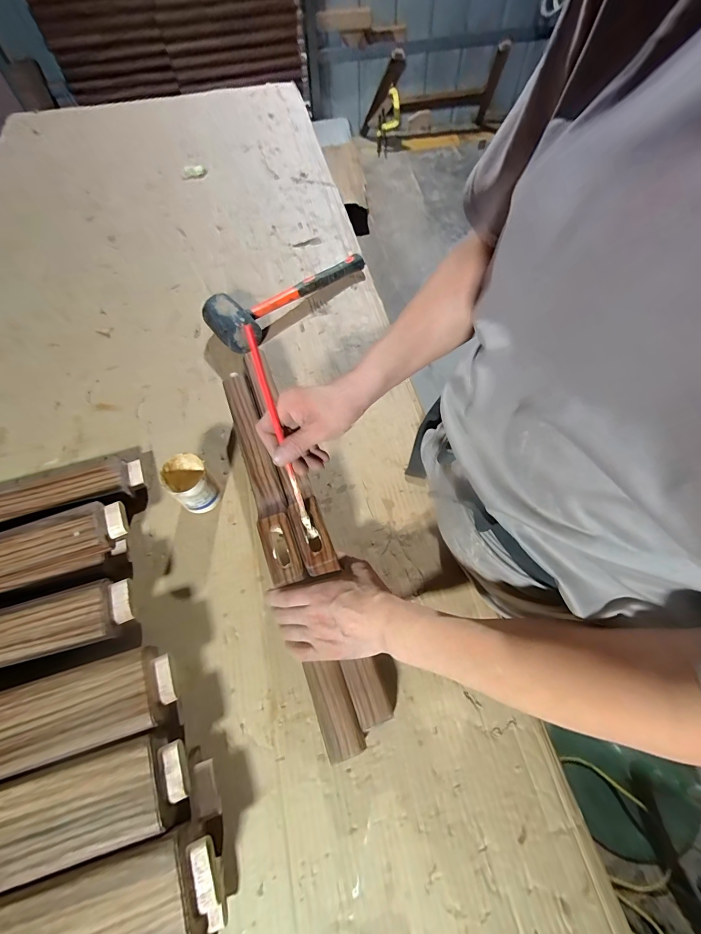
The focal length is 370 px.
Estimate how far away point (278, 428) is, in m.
0.40
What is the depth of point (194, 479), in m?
0.51
